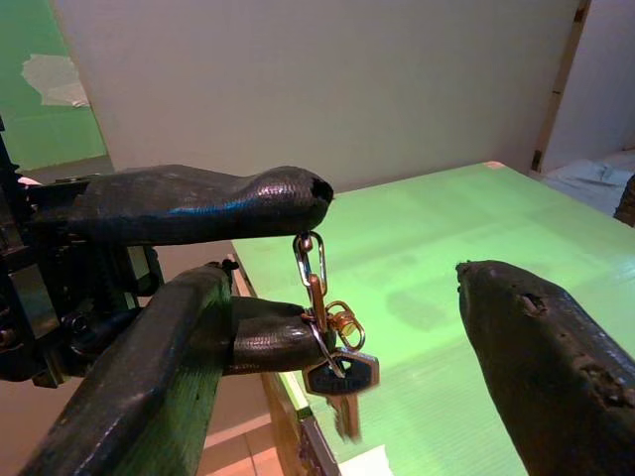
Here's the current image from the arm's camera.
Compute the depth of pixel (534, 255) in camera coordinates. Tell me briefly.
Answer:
The estimated depth of pixel (534, 255) from the camera is 47 cm.
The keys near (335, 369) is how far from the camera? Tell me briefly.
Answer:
The z-distance from the camera to the keys near (335, 369) is 11 cm.
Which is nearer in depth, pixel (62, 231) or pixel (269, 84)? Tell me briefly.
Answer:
The nearer to the camera, of pixel (62, 231) and pixel (269, 84), is pixel (62, 231).
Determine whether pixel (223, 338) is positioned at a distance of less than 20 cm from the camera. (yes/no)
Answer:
yes
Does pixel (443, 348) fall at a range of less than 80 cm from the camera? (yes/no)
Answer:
yes
